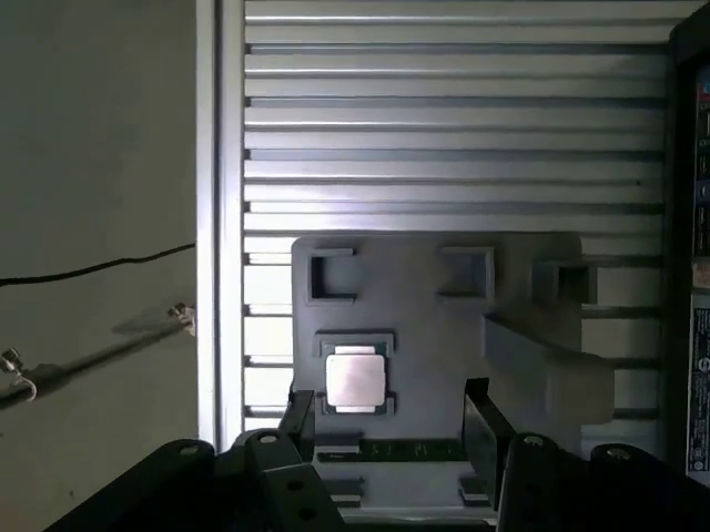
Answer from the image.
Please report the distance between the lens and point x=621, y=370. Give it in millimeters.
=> About 333 millimeters
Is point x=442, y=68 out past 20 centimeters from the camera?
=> Yes
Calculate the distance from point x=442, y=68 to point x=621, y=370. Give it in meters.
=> About 0.268 meters
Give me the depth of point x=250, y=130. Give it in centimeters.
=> About 33.2 centimeters
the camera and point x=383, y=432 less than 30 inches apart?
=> Yes
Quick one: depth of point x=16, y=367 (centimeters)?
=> About 42.9 centimeters
